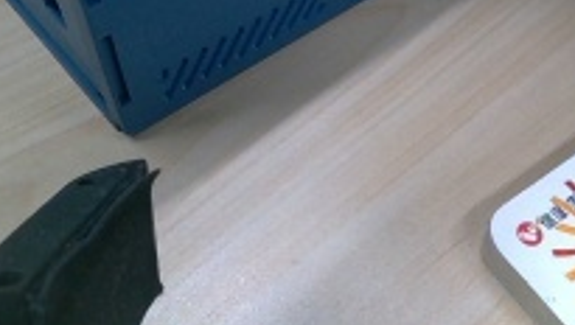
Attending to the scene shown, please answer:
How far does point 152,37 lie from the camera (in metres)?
0.159

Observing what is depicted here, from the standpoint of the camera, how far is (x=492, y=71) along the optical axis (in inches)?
7.83

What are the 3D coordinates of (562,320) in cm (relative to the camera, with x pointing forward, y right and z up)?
(14.5, 6.7, -3.9)

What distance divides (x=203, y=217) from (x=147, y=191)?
7.1 centimetres

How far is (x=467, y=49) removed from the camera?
203 mm

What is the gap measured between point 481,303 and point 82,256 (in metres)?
0.113

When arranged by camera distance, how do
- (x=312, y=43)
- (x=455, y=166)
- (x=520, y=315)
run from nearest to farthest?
(x=520, y=315) < (x=455, y=166) < (x=312, y=43)

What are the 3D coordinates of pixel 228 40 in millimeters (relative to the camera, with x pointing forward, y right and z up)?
(178, -17, 36)

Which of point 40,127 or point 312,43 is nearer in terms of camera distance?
point 40,127

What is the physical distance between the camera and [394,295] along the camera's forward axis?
0.514 feet

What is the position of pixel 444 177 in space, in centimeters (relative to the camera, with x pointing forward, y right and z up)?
(17.6, 4.6, -0.4)

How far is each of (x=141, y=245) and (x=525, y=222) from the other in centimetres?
10.7

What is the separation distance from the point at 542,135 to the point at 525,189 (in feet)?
0.071

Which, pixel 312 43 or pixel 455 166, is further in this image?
pixel 312 43

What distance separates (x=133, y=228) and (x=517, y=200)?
0.363 feet

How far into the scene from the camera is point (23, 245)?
0.075 meters

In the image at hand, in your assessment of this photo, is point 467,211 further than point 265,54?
No

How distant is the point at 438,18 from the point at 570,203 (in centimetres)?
8.2

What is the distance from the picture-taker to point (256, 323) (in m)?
0.152

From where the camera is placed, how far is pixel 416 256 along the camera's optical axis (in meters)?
0.163

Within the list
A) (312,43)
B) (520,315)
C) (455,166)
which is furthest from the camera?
(312,43)

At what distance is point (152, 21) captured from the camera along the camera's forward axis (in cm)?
15.5

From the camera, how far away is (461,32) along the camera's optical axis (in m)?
0.208
